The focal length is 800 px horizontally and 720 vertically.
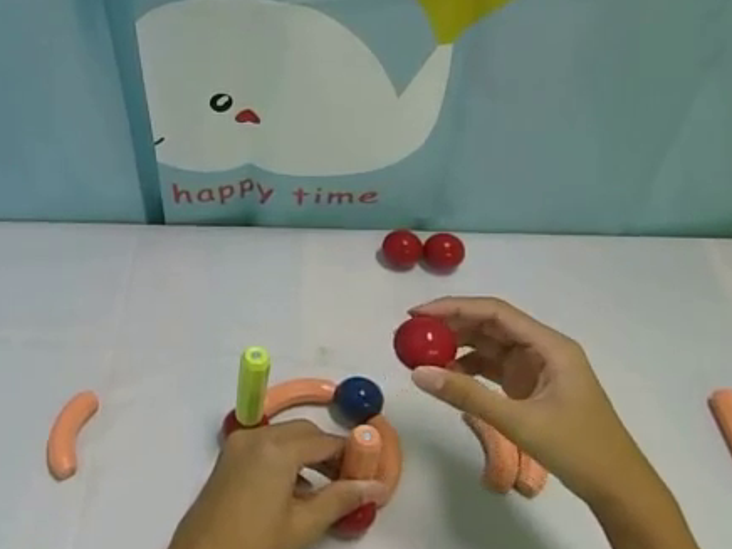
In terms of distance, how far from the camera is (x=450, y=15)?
55.3 cm

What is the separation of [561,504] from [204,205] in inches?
14.43

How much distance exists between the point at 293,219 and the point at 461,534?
0.309 m

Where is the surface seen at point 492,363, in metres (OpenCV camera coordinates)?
(0.075, 0.058, 0.549)

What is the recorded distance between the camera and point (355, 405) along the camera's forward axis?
2.044 feet

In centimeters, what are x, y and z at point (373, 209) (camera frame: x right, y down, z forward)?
(0.7, -6.4, 74.4)

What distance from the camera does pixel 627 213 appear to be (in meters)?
0.796

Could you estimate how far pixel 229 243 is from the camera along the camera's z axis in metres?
0.739

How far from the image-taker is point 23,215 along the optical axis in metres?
0.708

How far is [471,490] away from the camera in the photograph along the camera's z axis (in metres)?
0.611

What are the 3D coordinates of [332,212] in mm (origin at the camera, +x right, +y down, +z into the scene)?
(-29, -62, 740)

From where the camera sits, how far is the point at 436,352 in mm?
487

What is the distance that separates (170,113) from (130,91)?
0.126ft

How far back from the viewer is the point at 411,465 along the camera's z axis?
61.3 cm

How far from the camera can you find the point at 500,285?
76.2 centimetres
